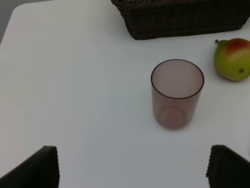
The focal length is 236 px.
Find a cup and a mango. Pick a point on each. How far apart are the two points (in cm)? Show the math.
Cup: at (177, 93), depth ≈ 34.0 cm
Mango: at (233, 59), depth ≈ 35.5 cm
Gap in the image plane ≈ 9.9 cm
Depth gap = 35.5 − 34.0 = 1.5 cm
Total distance = √(gap in the image plane² + depth gap²) = √(9.9² + 1.5²) = 10.0 cm
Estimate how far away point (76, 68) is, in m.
0.45
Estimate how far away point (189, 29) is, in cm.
43.6
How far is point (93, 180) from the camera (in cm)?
32.3
